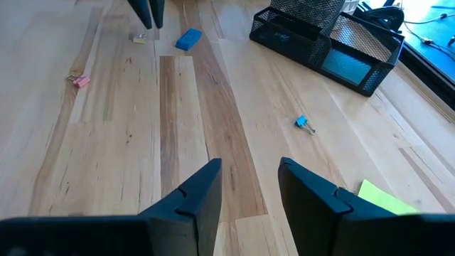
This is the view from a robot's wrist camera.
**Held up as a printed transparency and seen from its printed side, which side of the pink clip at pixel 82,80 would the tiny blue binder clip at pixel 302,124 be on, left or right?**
Right

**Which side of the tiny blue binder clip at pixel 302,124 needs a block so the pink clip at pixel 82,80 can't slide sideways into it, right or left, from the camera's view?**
Left

